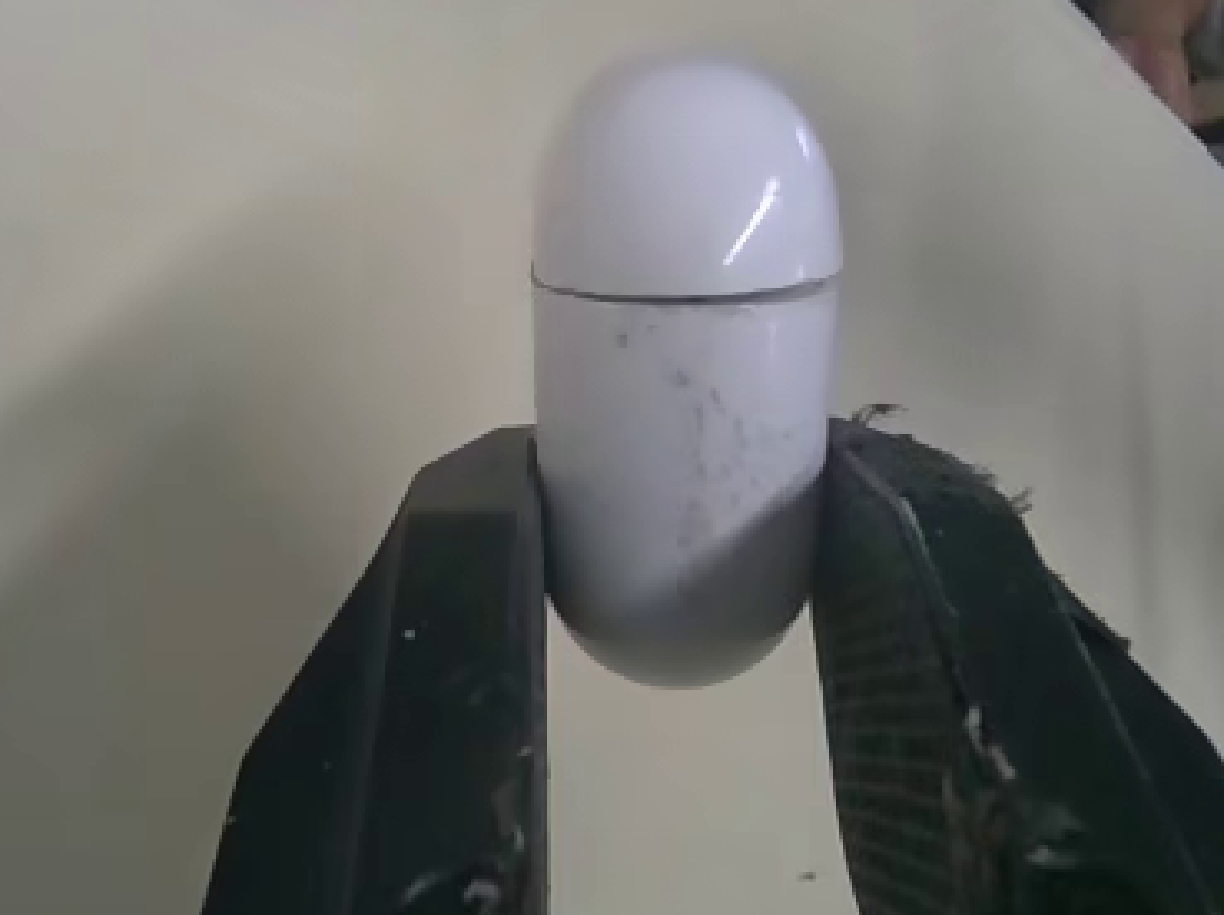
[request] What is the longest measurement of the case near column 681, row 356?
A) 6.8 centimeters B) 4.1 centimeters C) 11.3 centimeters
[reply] B
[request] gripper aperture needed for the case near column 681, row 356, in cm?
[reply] 1.9 centimeters
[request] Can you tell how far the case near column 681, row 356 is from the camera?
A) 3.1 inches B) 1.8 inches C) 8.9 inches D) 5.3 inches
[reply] A
